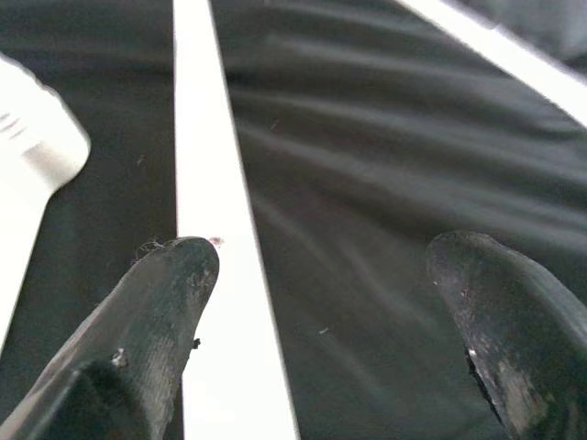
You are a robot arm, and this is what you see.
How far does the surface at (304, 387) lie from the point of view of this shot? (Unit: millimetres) 158 millimeters
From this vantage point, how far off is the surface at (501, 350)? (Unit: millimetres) 68 millimeters
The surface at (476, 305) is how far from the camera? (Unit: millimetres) 76 millimeters
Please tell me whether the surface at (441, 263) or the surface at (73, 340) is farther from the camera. the surface at (441, 263)
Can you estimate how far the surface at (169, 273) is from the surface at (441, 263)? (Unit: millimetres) 66 millimeters
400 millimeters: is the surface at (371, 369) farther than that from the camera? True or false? false
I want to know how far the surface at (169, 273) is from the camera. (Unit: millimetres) 74 millimeters
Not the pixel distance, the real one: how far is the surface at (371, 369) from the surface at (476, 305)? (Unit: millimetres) 98 millimeters
